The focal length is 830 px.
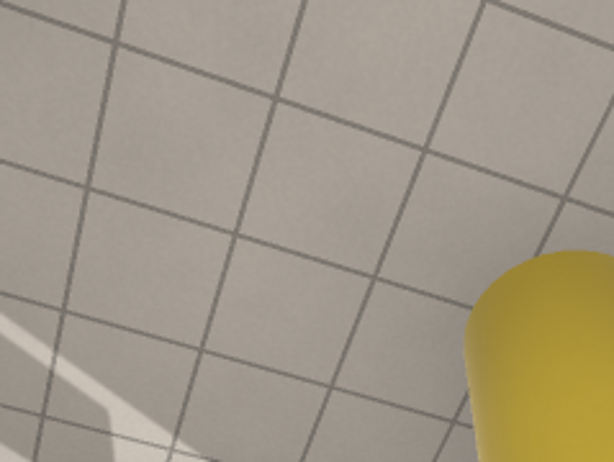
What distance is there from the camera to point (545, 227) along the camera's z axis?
11.2 cm

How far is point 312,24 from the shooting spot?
0.10 m

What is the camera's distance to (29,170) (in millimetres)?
116

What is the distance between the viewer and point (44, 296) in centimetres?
12.4

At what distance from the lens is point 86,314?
12.5 centimetres

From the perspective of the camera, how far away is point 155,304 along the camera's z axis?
0.12 m

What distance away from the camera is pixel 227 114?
110 mm

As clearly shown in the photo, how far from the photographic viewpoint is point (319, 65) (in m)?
0.11
